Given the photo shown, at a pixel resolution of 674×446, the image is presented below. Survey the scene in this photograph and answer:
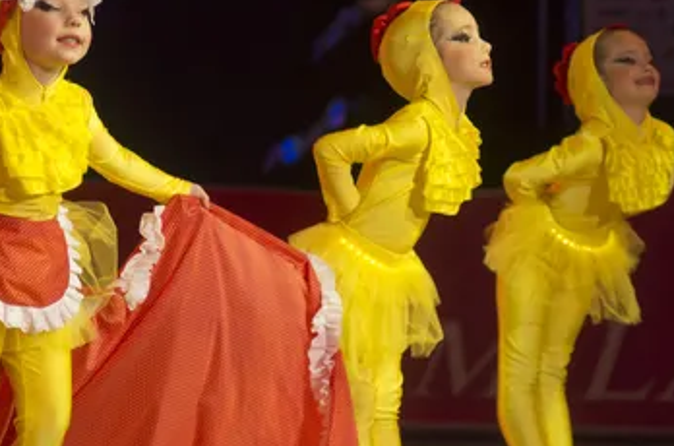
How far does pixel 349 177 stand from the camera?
12.6m

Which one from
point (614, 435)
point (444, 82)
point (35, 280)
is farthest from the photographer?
point (614, 435)

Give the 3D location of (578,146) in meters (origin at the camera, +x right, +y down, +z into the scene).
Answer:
(0.78, -0.25, 14.50)

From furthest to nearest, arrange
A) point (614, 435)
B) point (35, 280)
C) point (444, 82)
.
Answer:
point (614, 435), point (444, 82), point (35, 280)

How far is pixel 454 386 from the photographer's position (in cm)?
1870

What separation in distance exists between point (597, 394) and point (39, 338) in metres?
7.69

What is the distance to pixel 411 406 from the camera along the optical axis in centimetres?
1887

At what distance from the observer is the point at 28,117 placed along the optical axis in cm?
1103

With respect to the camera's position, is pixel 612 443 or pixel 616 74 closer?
pixel 616 74

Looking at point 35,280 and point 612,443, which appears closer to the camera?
point 35,280

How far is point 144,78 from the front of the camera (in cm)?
2128

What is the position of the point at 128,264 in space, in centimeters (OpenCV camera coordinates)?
(-56, 11, 1194)

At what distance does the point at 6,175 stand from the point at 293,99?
1037 cm

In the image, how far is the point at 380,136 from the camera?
12658 millimetres

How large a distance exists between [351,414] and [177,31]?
925 centimetres

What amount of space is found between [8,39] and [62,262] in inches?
22.6

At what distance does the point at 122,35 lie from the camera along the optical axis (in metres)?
21.3

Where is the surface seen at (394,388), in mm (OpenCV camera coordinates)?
(163, 472, 12707)

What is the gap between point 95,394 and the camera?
1203cm

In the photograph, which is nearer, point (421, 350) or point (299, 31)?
point (421, 350)

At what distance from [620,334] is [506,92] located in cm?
231

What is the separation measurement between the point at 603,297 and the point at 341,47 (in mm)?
6459

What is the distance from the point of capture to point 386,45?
13.2m
